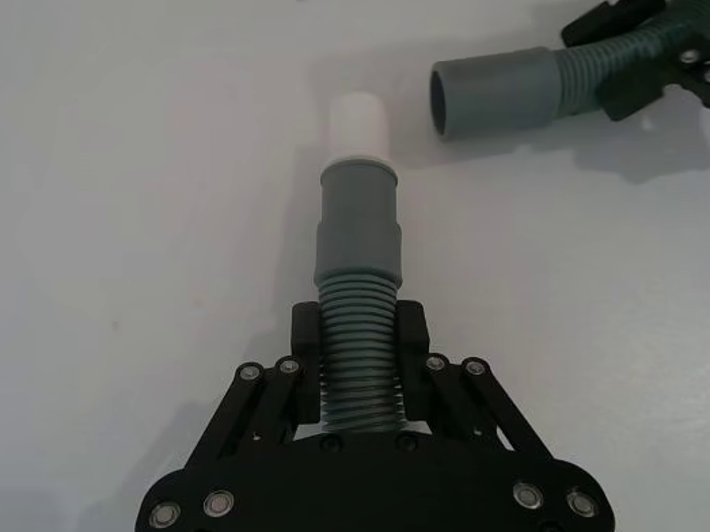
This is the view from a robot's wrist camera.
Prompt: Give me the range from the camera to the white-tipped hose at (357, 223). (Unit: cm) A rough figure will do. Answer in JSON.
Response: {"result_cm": 15}

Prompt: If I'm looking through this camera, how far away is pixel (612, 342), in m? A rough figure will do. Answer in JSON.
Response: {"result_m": 0.16}

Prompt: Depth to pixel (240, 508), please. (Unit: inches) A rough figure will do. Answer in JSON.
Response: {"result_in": 4}

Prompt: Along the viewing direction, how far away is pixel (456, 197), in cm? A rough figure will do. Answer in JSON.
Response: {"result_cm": 17}

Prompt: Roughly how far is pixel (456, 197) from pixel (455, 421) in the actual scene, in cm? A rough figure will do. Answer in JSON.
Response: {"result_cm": 7}

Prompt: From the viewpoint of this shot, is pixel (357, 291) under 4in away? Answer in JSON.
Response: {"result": false}

